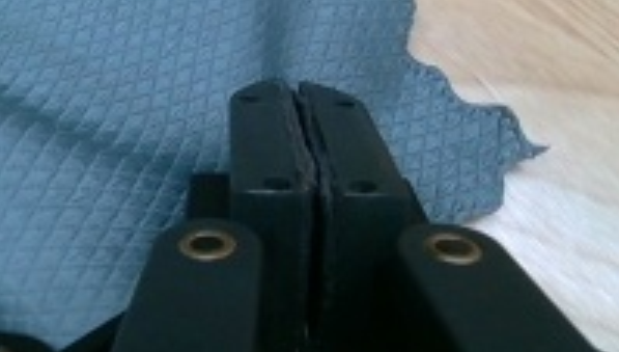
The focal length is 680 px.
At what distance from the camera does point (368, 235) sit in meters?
0.076

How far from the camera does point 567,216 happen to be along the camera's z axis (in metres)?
0.120

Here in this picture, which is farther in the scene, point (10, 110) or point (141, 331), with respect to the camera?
point (10, 110)

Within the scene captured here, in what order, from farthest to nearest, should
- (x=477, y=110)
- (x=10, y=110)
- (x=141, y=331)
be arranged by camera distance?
1. (x=477, y=110)
2. (x=10, y=110)
3. (x=141, y=331)

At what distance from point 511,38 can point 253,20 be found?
0.053m

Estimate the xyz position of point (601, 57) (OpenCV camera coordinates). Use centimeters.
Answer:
(5.3, -2.2, 12.9)

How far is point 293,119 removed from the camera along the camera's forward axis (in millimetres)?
90

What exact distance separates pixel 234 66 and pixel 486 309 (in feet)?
0.171

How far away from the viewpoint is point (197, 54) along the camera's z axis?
0.323ft

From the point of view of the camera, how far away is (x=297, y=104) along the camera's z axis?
3.75 inches

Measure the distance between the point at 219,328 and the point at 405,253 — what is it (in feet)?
0.073

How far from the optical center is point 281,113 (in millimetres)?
89

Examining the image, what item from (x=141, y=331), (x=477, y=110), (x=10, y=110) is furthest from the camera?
(x=477, y=110)

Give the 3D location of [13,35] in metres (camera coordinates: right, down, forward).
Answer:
(-0.044, -0.021, 0.094)

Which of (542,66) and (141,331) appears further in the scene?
(542,66)

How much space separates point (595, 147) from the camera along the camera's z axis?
124 millimetres

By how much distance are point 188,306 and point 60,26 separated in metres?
0.055

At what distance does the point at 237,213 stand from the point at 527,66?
0.074 metres

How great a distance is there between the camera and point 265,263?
7.0cm

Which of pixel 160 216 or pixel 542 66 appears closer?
pixel 160 216

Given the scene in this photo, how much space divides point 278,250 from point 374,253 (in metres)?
0.011

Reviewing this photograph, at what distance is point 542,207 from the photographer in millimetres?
119

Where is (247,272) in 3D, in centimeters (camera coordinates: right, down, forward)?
(-0.6, 0.9, 6.6)
